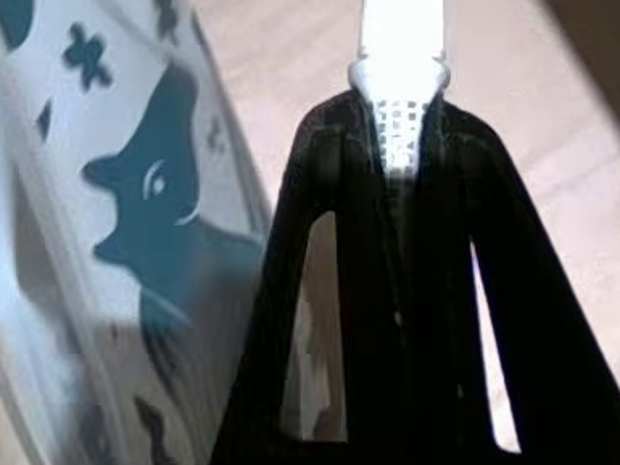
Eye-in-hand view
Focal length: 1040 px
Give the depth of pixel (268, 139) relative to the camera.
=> Looks like 0.296 m.
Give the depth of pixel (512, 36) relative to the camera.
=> Looks like 0.304 m.
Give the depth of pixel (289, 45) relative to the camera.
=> Looks like 0.301 m.
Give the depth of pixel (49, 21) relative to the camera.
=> Looks like 0.184 m.
